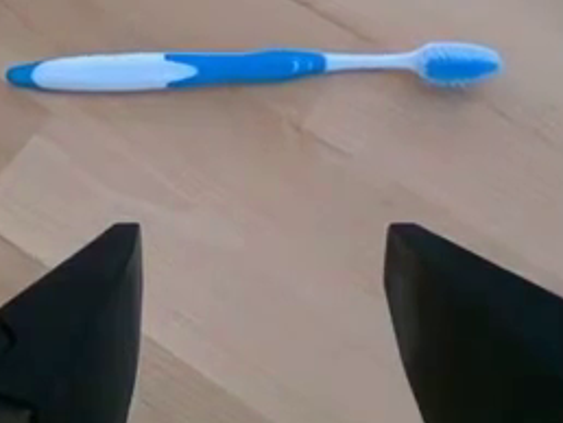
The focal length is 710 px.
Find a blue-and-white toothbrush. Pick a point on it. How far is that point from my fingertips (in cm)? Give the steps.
Where the fingertips would meet: pixel (274, 254), depth ~ 10.9 cm
Blue-and-white toothbrush: pixel (454, 64), depth ~ 25.6 cm
Forward = object depth - fingertip depth = 25.6 - 10.9 = 14.7 cm
Right of the fingertips ~ 8.0 cm
Down from the fingertips ~ -4.4 cm
Straight-line distance = sqrt(forward**2 + right**2 + down**2) = sqrt(14.7**2 + 8.0**2 + (-4.4)**2) = 17.3 cm
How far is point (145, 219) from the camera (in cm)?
24.6
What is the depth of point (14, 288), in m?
0.235
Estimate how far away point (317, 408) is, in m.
0.221
